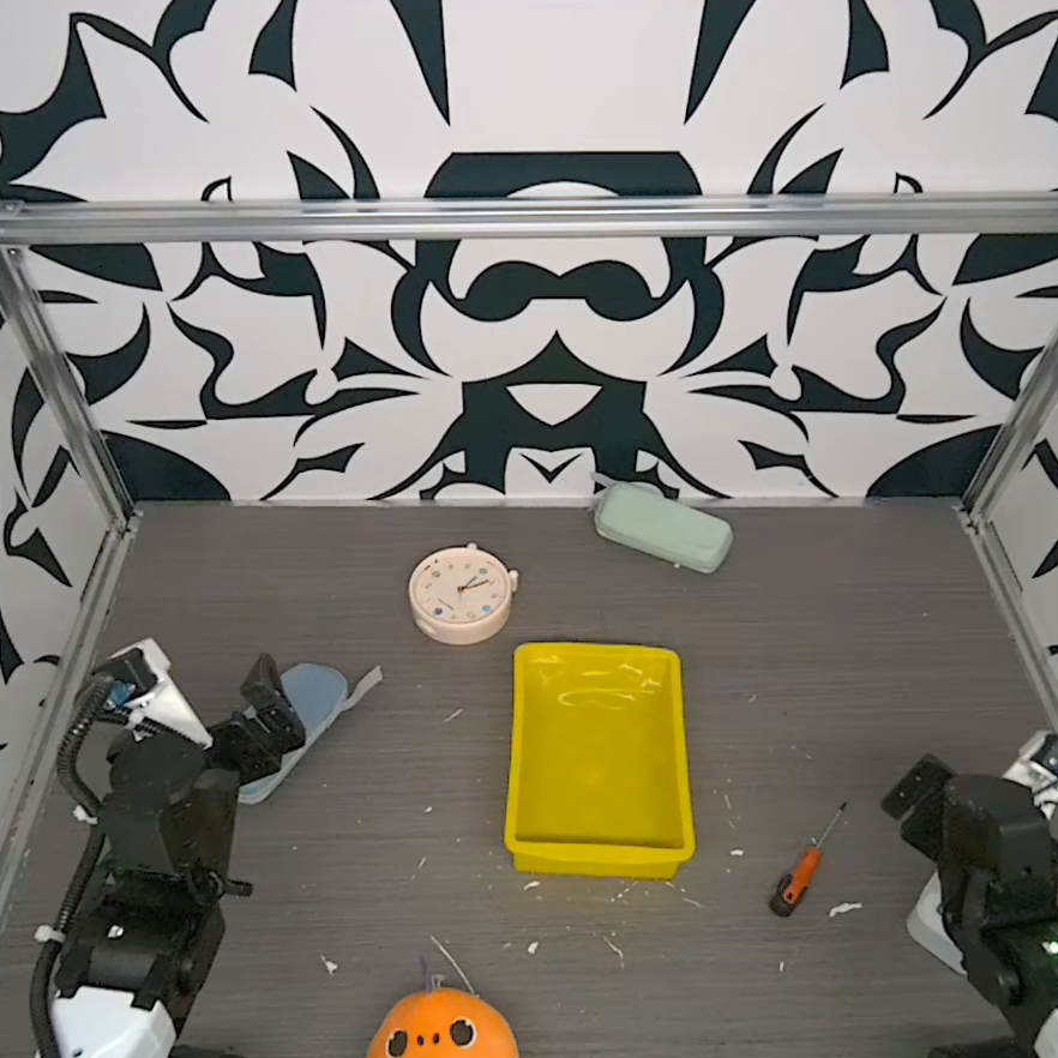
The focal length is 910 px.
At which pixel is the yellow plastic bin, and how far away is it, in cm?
(599, 767), 99.4 cm
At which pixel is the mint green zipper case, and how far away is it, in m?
(696, 539), 1.174 m
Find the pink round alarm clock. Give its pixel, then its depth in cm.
(462, 595), 110.2 cm
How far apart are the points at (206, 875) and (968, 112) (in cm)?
96.6
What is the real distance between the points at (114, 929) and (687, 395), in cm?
88.3
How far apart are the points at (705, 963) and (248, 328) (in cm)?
85.7
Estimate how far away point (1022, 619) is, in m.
1.175
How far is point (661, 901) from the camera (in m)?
0.895
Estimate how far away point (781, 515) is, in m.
1.242
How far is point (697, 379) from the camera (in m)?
1.138
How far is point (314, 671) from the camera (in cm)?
103.2
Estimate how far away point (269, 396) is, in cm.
115.5
